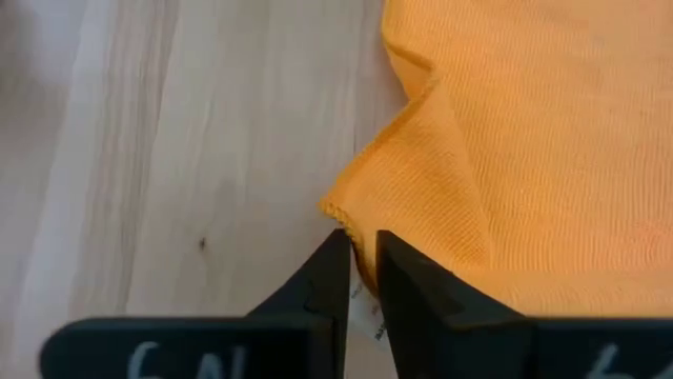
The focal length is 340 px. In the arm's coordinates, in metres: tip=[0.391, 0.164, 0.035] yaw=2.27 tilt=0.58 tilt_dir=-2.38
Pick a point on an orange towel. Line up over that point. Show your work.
Orange towel: at (512, 175)
Spot straight below the gripper: (367, 253)
Error right in the picture ≈ 0.062 m
Error up in the picture ≈ 0.032 m
Picture right, in the arm's axes = (cos(yaw), sin(yaw)) = (cos(2.27), sin(2.27)) = (-0.644, 0.765)
Picture up, in the arm's axes = (-sin(yaw), cos(yaw)) = (-0.765, -0.644)
Move = error right · picture right + error up · picture up = 0.062 · (-0.644, 0.765) + 0.032 · (-0.765, -0.644) = (-0.064, 0.027) m
Target = tip + move = (0.391, 0.164) + (-0.064, 0.027) = (0.327, 0.191) m
Length of the move = √((-0.064)² + 0.027²) = 0.069 m
Lined up before moving (within 0.02 m)? 0.069 ≥ 0.02, so no
